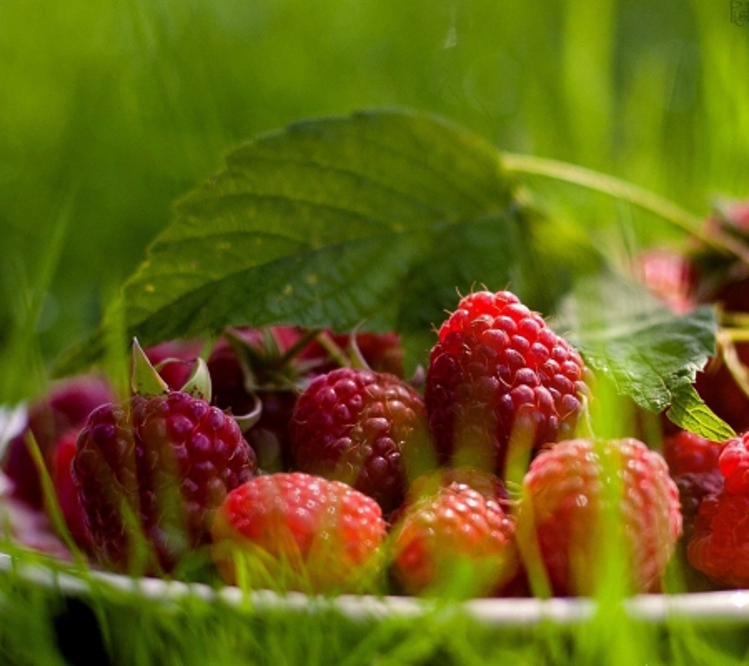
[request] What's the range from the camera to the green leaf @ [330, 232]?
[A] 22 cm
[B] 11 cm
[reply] A
